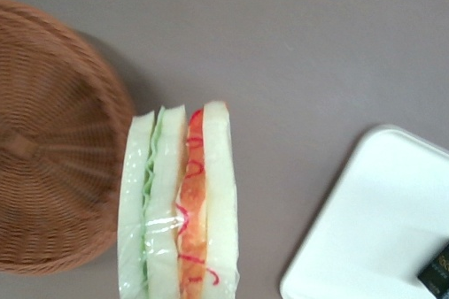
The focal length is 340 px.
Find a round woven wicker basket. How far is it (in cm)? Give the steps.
Location: (37, 112)
Edges: (37, 11), (37, 273)
Size in pixels = 273 − 11 = 262 px
Real size ≈ 28.3 cm
Depth = focal length × real size ÷ size in pixels = 340 × 28.3 ÷ 262 = 36.7 cm
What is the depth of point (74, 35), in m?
0.32
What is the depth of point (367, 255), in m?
0.45
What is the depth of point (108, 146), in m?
0.39
